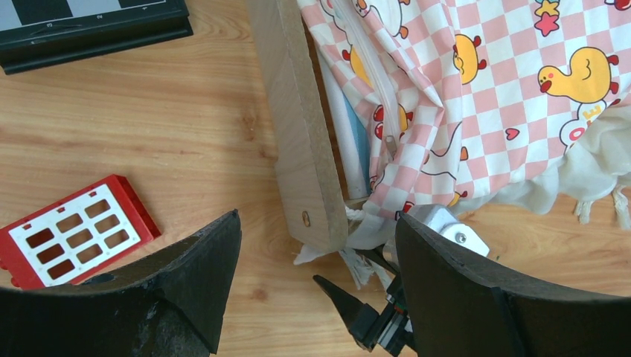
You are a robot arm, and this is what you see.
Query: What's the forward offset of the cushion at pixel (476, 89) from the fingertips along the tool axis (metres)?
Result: 0.127 metres.
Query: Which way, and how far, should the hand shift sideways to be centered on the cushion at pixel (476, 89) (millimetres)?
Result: Right by 119 millimetres.
